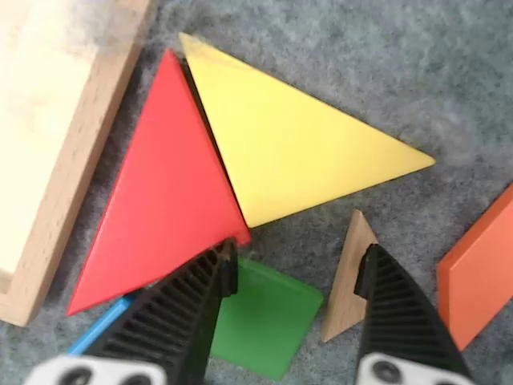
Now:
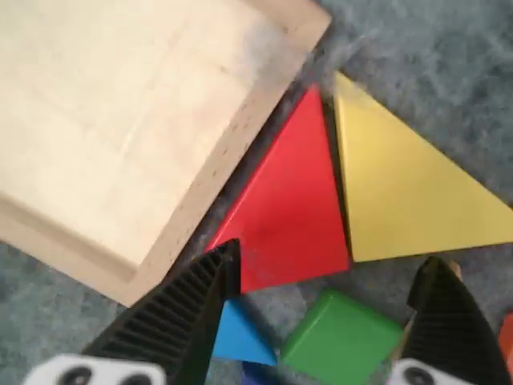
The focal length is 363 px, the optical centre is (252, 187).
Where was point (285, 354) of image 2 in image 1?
hidden
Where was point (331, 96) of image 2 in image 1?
[183, 58]
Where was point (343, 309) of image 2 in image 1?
[247, 281]
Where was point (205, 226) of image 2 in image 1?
[87, 220]
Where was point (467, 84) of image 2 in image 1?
[319, 26]
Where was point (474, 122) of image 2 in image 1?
[337, 62]
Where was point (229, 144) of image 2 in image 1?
[83, 121]
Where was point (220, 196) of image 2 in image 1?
[97, 184]
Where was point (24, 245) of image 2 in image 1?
out of view
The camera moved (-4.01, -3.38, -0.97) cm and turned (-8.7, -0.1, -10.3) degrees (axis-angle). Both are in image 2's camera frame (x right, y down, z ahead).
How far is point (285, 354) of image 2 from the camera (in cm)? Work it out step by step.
Match in image 1: hidden, so can't triangulate
Estimated depth ≈ 14.5 cm
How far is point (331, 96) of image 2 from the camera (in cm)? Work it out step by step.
Match in image 1: (183, 58)
Lens distortion: small
Corrected for the turn = (183, 58) rotated by (8.7, 0.1, 10.3) degrees = (210, -19)
Shift in x = 210 - 331 = -121 px
Pixels from centre = 210 - 252 = -42 px
Depth = (focal length · move right - pixels from centre · move ahead) / shift = (363 · (-4.01) - (-42) · (-0.97)) / (-121) = (-1455.63 - 40.74) / (-121) = -1496.37 / (-121) = 12.4 cm
